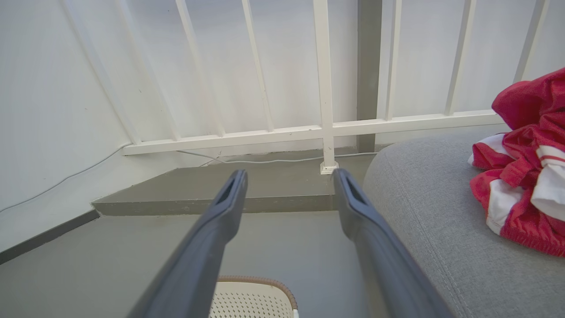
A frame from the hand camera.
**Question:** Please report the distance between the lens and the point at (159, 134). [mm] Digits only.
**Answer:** 942

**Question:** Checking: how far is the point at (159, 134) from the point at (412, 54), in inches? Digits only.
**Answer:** 42.3

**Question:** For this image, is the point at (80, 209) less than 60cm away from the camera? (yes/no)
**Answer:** No

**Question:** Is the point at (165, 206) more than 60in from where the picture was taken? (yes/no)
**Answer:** No

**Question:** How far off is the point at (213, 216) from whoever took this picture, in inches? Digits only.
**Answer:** 3.1

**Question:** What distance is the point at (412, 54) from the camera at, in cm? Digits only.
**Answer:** 78.7

